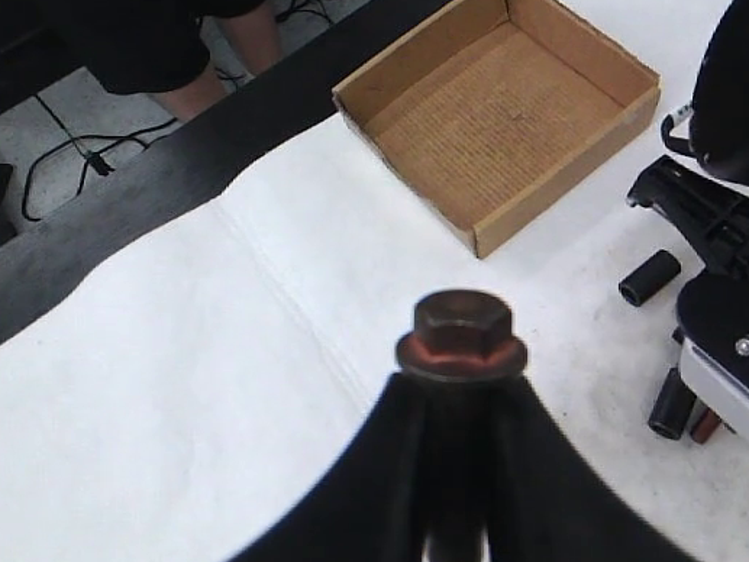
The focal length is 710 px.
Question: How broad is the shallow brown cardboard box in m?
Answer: approx. 0.163 m

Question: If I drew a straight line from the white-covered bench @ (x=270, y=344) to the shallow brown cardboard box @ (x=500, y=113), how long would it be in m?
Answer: approx. 0.219 m

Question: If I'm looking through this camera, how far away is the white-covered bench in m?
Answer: approx. 0.440 m

